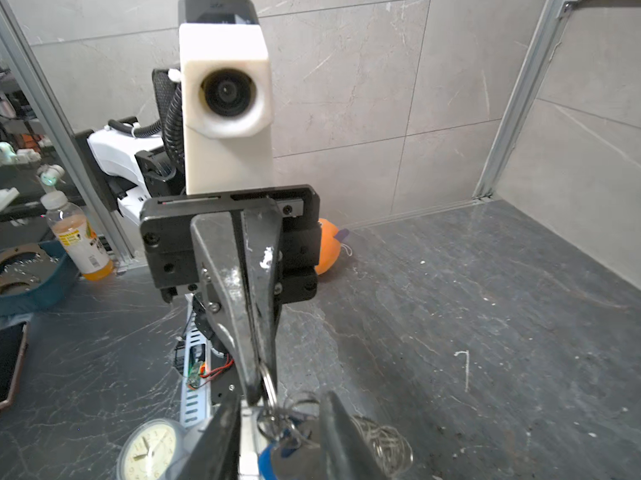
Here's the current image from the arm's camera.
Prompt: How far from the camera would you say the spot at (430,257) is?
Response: The spot at (430,257) sits about 67.7 centimeters away.

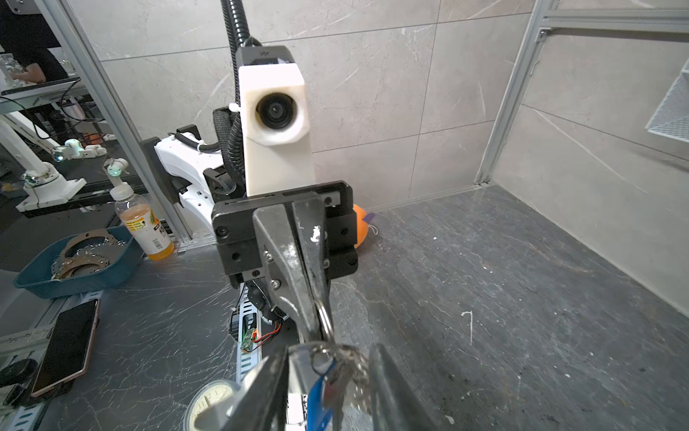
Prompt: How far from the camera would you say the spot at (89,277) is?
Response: The spot at (89,277) sits about 55.8 centimeters away.

